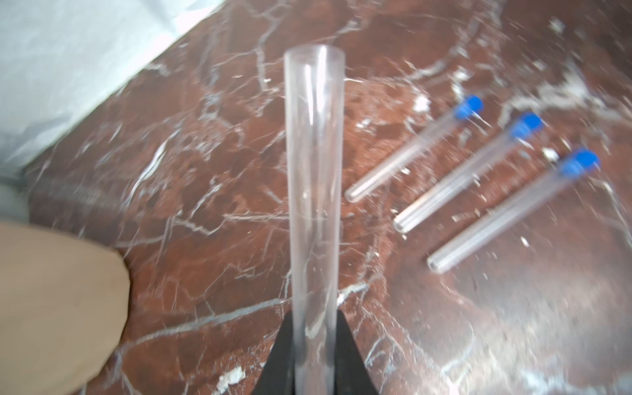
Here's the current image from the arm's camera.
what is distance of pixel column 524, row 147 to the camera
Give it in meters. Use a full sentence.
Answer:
Measured from the camera, pixel column 524, row 147 is 0.213 m away.
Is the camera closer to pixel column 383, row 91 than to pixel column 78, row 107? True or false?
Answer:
True
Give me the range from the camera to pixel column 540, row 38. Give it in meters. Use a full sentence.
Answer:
Along the camera's viewing axis, pixel column 540, row 38 is 0.238 m out.
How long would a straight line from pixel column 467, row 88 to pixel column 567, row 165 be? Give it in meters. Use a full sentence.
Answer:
Taking depth into account, pixel column 467, row 88 and pixel column 567, row 165 are 0.112 m apart.
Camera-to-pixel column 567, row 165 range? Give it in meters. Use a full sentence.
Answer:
Looking through the camera, pixel column 567, row 165 is about 0.193 m away.
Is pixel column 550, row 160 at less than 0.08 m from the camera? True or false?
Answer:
False
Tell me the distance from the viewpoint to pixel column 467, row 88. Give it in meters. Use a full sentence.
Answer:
The estimated depth of pixel column 467, row 88 from the camera is 0.241 m.
